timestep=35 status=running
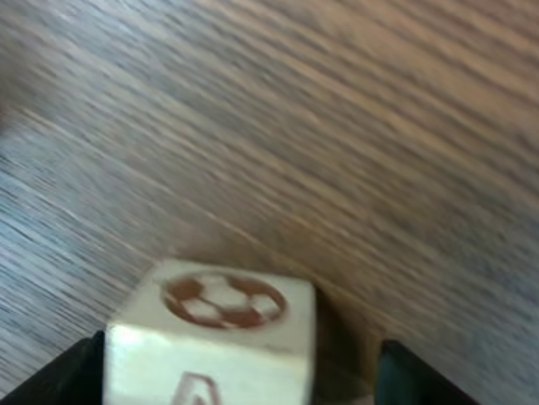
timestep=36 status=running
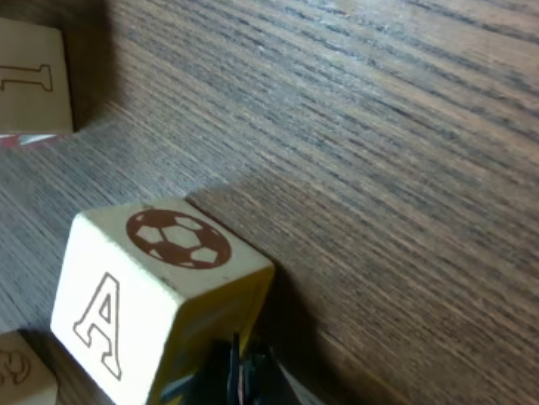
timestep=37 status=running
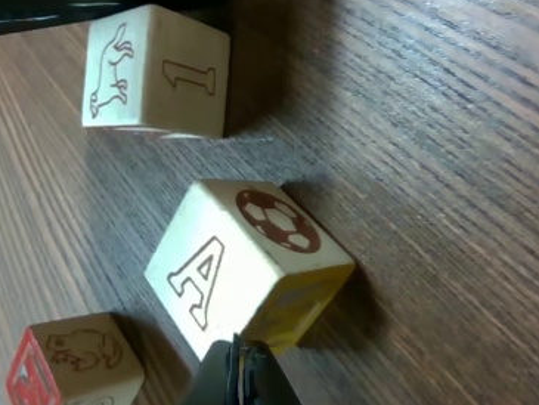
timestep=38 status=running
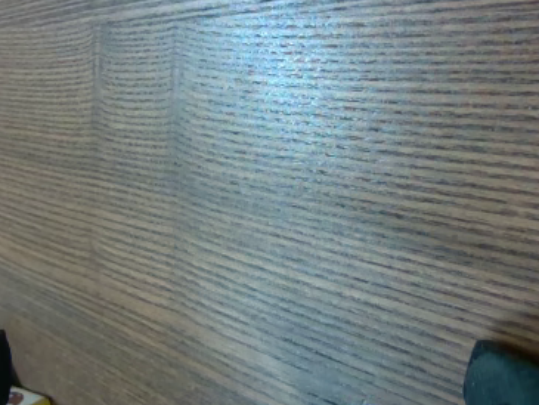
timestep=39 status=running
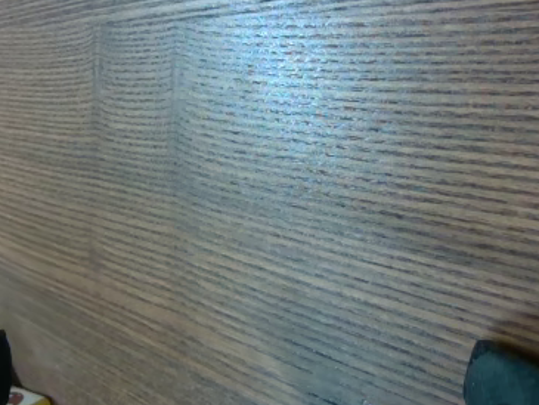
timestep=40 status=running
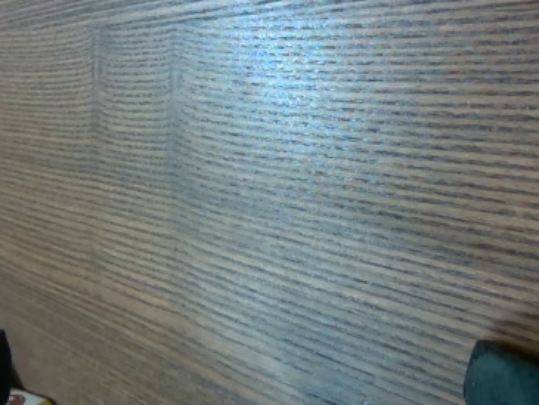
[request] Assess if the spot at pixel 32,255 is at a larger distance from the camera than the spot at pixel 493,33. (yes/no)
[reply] yes
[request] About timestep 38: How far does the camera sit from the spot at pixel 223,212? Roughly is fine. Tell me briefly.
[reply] About 12 cm from the camera.
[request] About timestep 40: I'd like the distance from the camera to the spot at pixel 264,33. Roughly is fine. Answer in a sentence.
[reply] The camera is 11 cm from the spot at pixel 264,33.
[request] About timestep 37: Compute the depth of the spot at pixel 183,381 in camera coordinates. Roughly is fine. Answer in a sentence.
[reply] It's about 15 cm away.
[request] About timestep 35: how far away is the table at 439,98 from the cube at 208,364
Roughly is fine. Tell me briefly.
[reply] Best guess: 6 cm.
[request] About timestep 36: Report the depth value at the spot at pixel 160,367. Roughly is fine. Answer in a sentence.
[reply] I'd say 8 cm.
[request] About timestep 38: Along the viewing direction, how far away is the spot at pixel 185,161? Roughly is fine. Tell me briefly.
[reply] 13 cm from the camera.
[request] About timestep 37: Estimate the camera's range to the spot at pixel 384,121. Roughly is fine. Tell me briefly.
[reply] 11 cm from the camera.
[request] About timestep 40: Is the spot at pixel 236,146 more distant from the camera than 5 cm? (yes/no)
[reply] yes
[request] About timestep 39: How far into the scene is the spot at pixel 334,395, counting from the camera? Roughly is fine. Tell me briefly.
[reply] 12 cm or so.
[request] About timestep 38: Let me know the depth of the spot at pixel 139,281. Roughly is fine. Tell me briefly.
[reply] 15 cm from the camera.
